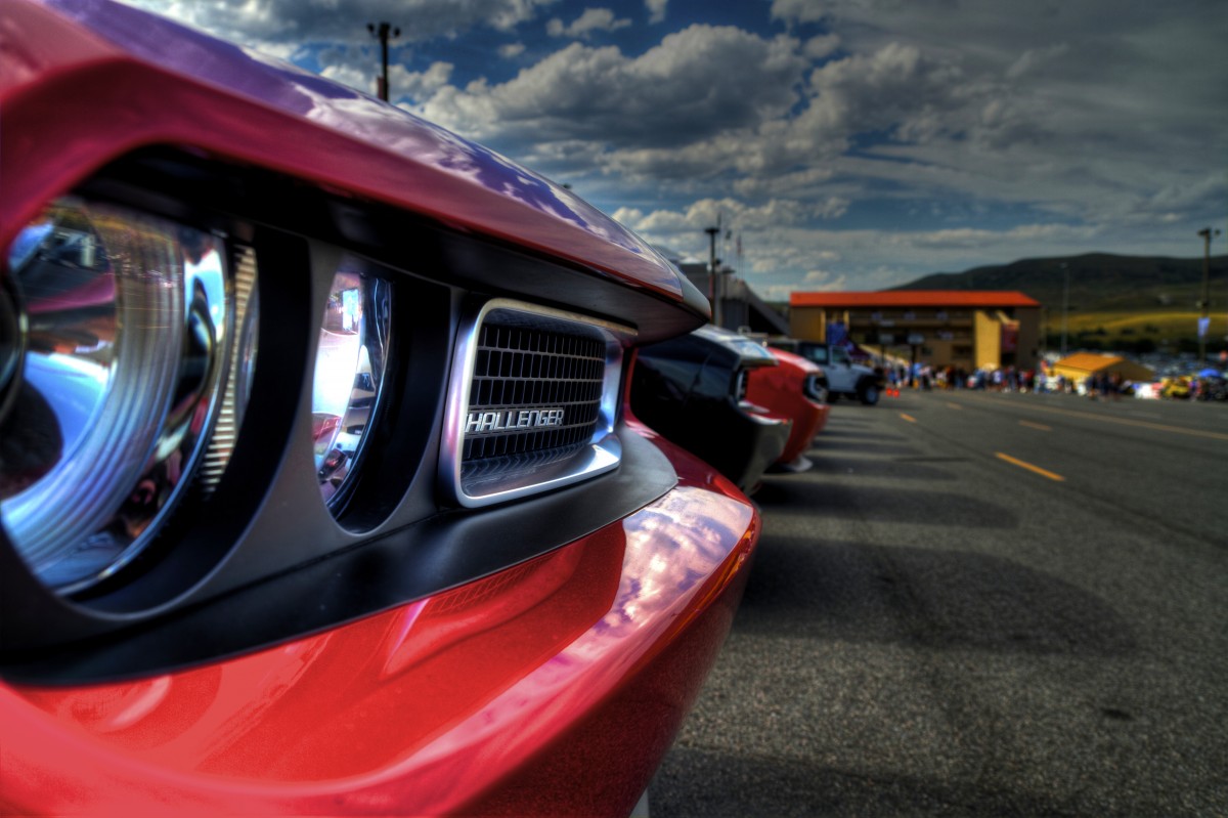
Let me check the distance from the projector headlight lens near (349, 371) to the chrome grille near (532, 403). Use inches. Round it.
The chrome grille near (532, 403) lies at a distance from the projector headlight lens near (349, 371) of about 8 inches.
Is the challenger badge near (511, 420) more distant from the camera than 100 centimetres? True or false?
False.
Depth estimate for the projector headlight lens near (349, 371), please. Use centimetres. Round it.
The distance between the lens and the projector headlight lens near (349, 371) is 61 centimetres.
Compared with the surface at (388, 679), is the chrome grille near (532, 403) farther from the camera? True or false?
True.
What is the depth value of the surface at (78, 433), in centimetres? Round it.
From where the picture was taken, the surface at (78, 433) is about 48 centimetres away.
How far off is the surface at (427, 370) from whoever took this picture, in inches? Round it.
The surface at (427, 370) appears at a camera distance of 25 inches.
